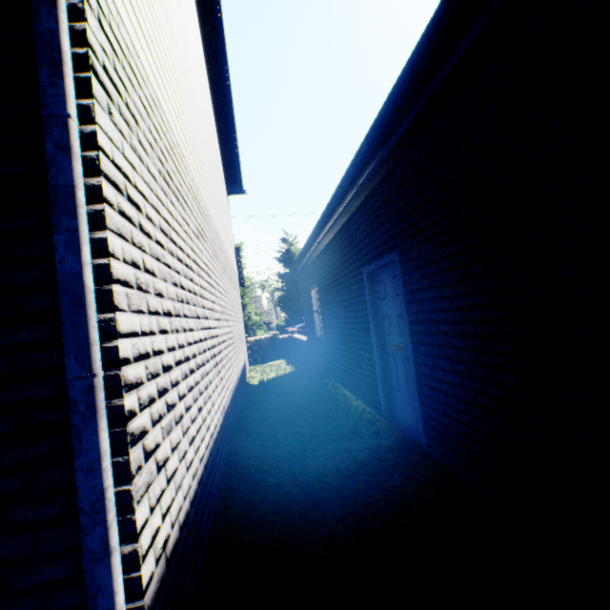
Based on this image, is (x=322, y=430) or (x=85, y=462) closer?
(x=85, y=462)

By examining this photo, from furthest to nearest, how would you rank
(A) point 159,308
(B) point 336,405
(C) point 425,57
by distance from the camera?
(B) point 336,405
(C) point 425,57
(A) point 159,308

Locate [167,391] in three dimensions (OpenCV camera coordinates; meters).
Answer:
(-0.82, 0.51, 1.82)

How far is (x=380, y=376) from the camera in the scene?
15.3ft

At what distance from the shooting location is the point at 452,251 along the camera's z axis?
2.65 m

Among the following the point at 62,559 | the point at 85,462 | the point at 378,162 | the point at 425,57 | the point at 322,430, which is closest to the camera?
the point at 85,462

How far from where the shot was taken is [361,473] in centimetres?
343

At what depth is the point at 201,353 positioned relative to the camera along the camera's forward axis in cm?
296

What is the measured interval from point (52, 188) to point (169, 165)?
159 cm

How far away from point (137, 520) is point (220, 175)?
29.0 ft

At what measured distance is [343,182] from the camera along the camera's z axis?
13.0ft

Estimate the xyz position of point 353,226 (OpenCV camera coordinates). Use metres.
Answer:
(0.80, -1.31, 5.07)

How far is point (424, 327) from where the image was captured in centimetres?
324

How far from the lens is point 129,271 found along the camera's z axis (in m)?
1.47

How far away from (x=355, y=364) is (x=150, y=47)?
17.0 ft

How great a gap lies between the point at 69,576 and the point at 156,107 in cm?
289

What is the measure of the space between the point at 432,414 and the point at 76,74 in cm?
378

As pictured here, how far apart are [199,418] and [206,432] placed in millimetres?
271

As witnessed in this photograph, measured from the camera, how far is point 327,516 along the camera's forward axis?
2.77m

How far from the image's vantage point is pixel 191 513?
78.5 inches

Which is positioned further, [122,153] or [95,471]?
[122,153]

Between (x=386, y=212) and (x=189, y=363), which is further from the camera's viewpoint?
(x=386, y=212)

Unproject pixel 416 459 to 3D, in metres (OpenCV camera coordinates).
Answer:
(1.30, 1.81, 3.57)
